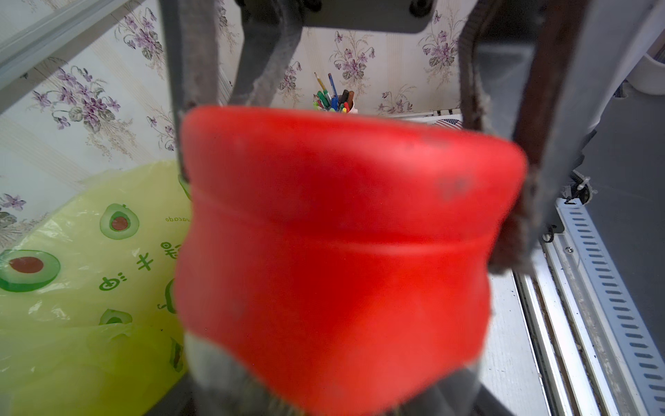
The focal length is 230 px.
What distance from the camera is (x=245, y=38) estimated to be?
0.090 m

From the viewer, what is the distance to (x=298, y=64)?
0.670 m

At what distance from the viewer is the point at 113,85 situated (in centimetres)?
48.0

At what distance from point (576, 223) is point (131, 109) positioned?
35.61 inches

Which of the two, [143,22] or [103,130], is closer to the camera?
[103,130]

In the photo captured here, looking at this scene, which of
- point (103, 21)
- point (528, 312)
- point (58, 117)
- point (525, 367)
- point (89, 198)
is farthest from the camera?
point (103, 21)

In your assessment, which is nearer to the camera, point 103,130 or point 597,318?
point 597,318

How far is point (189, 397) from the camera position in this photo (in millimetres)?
65

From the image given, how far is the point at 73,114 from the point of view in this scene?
423mm

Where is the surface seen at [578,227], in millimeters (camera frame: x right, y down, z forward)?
(436, 37, 406)

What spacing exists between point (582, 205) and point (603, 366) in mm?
247

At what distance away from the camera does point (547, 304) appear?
364 millimetres

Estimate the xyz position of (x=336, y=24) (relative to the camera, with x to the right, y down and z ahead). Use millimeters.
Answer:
(4, -74, 102)

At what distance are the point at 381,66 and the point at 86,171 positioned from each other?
2.301ft

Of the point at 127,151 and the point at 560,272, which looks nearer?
the point at 560,272

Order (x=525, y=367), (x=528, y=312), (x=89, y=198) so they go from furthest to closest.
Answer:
(x=528, y=312) → (x=525, y=367) → (x=89, y=198)

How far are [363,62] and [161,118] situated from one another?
53.9 cm

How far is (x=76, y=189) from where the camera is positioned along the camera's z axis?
16.84 inches

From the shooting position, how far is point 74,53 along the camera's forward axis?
42.1cm

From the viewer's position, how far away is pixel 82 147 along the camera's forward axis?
435 millimetres

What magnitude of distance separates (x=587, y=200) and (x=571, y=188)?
0.030 metres

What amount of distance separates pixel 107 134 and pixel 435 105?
2.663ft

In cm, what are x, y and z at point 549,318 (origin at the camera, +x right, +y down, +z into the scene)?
(33.6, 16.2, 35.4)
